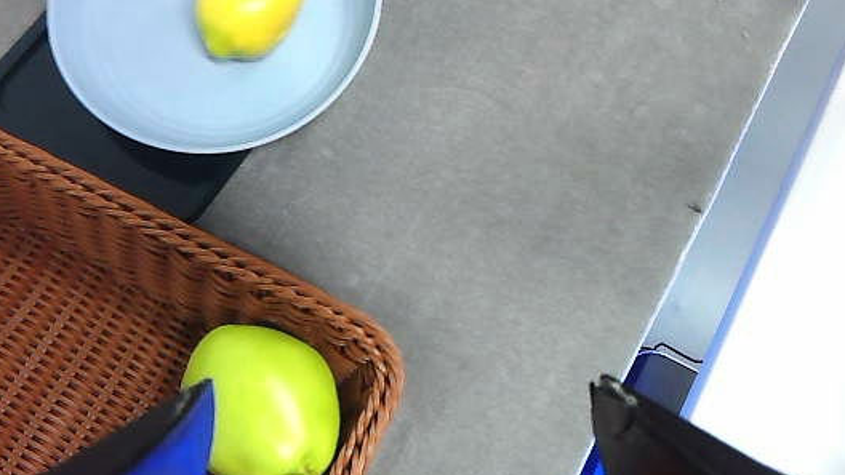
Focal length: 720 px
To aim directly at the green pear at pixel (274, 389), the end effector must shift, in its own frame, down.
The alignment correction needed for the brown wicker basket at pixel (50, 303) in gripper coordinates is 19.8 cm left and 9.6 cm down.
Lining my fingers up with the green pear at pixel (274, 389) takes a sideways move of 5.7 cm left.
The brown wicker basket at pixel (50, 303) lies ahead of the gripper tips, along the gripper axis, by 25.7 cm.
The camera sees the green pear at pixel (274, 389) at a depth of 31.8 cm.
